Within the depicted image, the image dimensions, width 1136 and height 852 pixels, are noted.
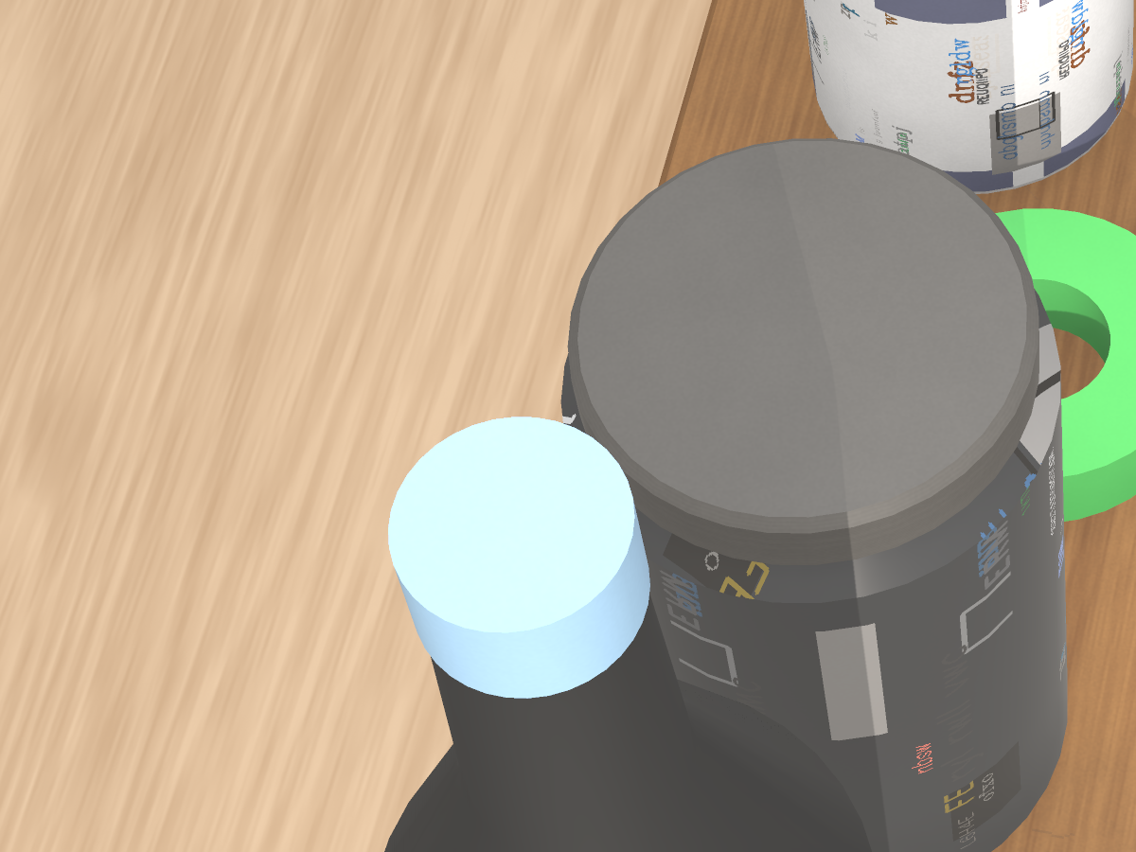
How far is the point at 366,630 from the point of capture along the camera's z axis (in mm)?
1657

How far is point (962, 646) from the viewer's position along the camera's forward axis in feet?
2.077

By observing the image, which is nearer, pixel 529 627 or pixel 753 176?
pixel 529 627

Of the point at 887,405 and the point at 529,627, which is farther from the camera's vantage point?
the point at 887,405

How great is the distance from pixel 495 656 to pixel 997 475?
20.6 cm

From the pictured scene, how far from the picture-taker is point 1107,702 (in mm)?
733

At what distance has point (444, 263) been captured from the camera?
176.2 cm

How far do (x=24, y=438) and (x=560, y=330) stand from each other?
0.890 ft

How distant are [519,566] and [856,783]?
0.847ft

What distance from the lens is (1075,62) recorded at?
77.0 cm

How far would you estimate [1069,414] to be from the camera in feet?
2.456

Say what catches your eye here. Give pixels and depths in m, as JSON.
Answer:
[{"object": "jar", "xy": [844, 470], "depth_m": 0.595}]

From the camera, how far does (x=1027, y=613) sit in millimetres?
647

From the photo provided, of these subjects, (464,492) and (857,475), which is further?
(857,475)

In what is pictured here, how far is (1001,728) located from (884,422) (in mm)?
98

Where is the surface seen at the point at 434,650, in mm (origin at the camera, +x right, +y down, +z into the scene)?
(-16, 28, 430)

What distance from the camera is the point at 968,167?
2.594 feet

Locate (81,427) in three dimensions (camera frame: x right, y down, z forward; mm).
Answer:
(-241, 1, 1739)
